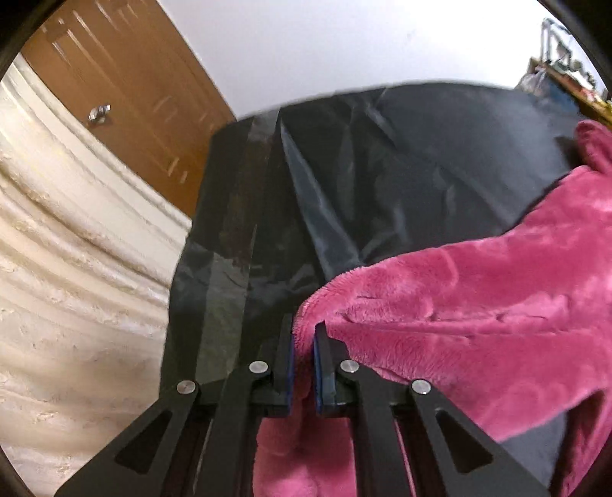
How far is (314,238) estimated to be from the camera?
234mm

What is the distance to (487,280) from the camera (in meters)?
0.132

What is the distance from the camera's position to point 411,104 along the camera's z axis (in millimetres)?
272

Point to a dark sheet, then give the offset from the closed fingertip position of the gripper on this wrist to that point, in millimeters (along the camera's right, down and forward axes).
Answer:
[402, 172], offset (111, -132, 106)

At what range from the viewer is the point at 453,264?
0.142 m

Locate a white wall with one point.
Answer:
(344,46)

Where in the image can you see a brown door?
(126, 88)

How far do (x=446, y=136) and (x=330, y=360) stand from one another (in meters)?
0.304

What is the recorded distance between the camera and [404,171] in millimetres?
237

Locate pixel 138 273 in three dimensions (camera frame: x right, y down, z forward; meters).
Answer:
(-0.446, 0.039, 0.530)

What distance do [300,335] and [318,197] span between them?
0.612ft

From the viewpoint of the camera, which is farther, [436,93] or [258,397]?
[436,93]

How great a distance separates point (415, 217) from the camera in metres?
0.213

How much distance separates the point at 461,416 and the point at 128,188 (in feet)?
2.345

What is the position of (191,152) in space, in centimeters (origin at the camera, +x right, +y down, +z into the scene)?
(-51.4, -49.2, 92.9)

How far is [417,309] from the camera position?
0.454 feet

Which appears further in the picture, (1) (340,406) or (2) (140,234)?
(2) (140,234)

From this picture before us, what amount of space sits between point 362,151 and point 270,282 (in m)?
0.191

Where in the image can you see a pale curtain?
(77, 267)

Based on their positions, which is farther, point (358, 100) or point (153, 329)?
point (153, 329)

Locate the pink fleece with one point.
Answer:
(477, 317)

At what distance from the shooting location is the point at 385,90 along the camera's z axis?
0.976 feet
